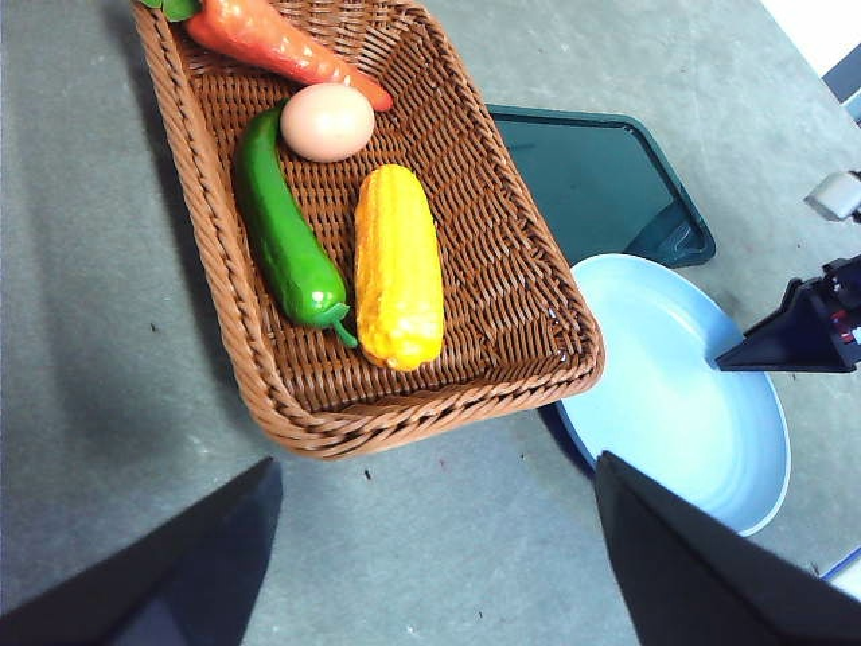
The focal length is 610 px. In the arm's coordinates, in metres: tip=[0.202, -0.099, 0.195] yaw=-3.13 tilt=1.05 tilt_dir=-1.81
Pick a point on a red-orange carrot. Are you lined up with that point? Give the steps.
Red-orange carrot: pixel (276, 41)
Where the gripper would land if lowered straight down: (273, 635)
Gap right in the image ≈ -0.061 m
Gap up in the image ≈ 0.284 m
Image right, in the arm's axes = (cos(yaw), sin(yaw)) = (cos(-3.13), sin(-3.13)) = (-1.000, -0.012)
Image up, in the arm's axes = (-sin(yaw), cos(yaw)) = (0.012, -1.000)
Move = gap right × image right + gap up × image up = -0.061 × (-1.000, -0.012) + 0.284 × (0.012, -1.000) = (0.064, -0.283) m
Target = tip + move = (0.202, -0.099) + (0.064, -0.283) = (0.266, -0.382) m
Distance to move = √(0.064² + (-0.283)²) = 0.290 m
Lined up (within 0.02 m)? 0.290 ≥ 0.02, so no
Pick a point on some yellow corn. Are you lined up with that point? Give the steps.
Yellow corn: pixel (400, 269)
Where the gripper would land if lowered straight down: (273, 635)
Gap right in the image ≈ 0.024 m
Gap up in the image ≈ 0.156 m
Image right, in the arm's axes = (cos(yaw), sin(yaw)) = (cos(-3.13), sin(-3.13)) = (-1.000, -0.012)
Image up, in the arm's axes = (-sin(yaw), cos(yaw)) = (0.012, -1.000)
Move = gap right × image right + gap up × image up = 0.024 × (-1.000, -0.012) + 0.156 × (0.012, -1.000) = (-0.022, -0.156) m
Target = tip + move = (0.202, -0.099) + (-0.022, -0.156) = (0.180, -0.255) m
Distance to move = √((-0.022)² + (-0.156)²) = 0.158 m
Lined up (within 0.02 m)? 0.158 ≥ 0.02, so no
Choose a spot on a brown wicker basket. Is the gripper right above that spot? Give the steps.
Brown wicker basket: pixel (190, 202)
Where the gripper would land if lowered straight down: (273, 635)
Gap right in the image ≈ -0.076 m
Gap up in the image ≈ 0.152 m
Image right, in the arm's axes = (cos(yaw), sin(yaw)) = (cos(-3.13), sin(-3.13)) = (-1.000, -0.012)
Image up, in the arm's axes = (-sin(yaw), cos(yaw)) = (0.012, -1.000)
Move = gap right × image right + gap up × image up = -0.076 × (-1.000, -0.012) + 0.152 × (0.012, -1.000) = (0.078, -0.151) m
Target = tip + move = (0.202, -0.099) + (0.078, -0.151) = (0.280, -0.250) m
Distance to move = √(0.078² + (-0.151)²) = 0.170 m
Lined up (within 0.02 m)? 0.170 ≥ 0.02, so no
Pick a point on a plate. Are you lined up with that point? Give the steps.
Plate: pixel (673, 390)
Where the gripper would land if lowered straight down: (273, 635)
Gap right in the image ≈ 0.252 m
Gap up in the image ≈ 0.173 m
Image right, in the arm's axes = (cos(yaw), sin(yaw)) = (cos(-3.13), sin(-3.13)) = (-1.000, -0.012)
Image up, in the arm's axes = (-sin(yaw), cos(yaw)) = (0.012, -1.000)
Move = gap right × image right + gap up × image up = 0.252 × (-1.000, -0.012) + 0.173 × (0.012, -1.000) = (-0.250, -0.176) m
Target = tip + move = (0.202, -0.099) + (-0.250, -0.176) = (-0.048, -0.275) m
Distance to move = √((-0.250)² + (-0.176)²) = 0.306 m
Lined up (within 0.02 m)? 0.306 ≥ 0.02, so no
